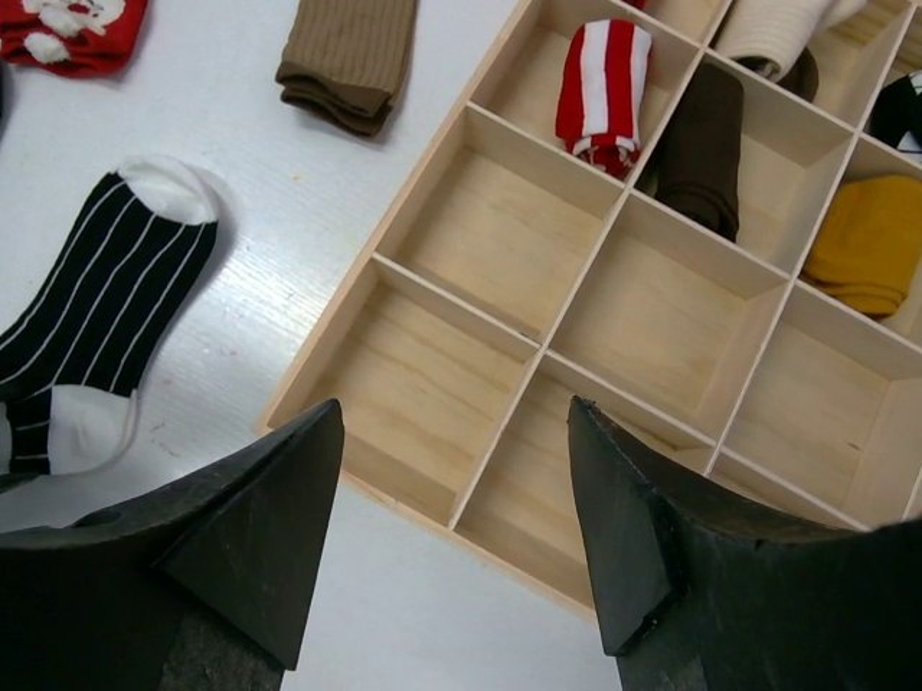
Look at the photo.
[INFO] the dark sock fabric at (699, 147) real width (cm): 4.8
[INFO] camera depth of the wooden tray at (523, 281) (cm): 36.2
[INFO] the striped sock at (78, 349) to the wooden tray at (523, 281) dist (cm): 27.1
